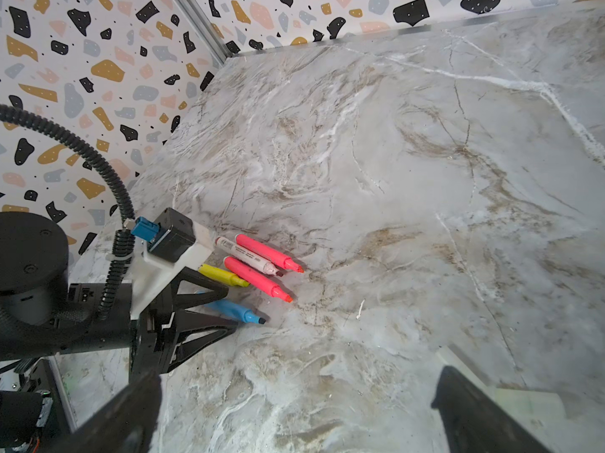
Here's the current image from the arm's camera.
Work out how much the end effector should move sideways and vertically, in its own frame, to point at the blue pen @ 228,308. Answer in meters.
0.080 m to the left and 0.148 m down

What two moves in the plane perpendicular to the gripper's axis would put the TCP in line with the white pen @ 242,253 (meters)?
0.070 m to the left and 0.115 m down

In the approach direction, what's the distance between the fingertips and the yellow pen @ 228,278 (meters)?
about 0.233 m

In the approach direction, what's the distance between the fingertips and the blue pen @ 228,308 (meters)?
about 0.193 m

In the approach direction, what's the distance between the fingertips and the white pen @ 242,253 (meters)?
about 0.251 m

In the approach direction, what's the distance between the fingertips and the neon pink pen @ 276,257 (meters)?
about 0.226 m

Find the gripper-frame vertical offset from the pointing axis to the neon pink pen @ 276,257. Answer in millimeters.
104 mm down

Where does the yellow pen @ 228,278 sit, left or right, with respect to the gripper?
left

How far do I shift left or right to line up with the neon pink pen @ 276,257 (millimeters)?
25 mm to the left

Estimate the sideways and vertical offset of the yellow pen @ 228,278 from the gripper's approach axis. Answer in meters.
0.088 m to the left and 0.139 m down

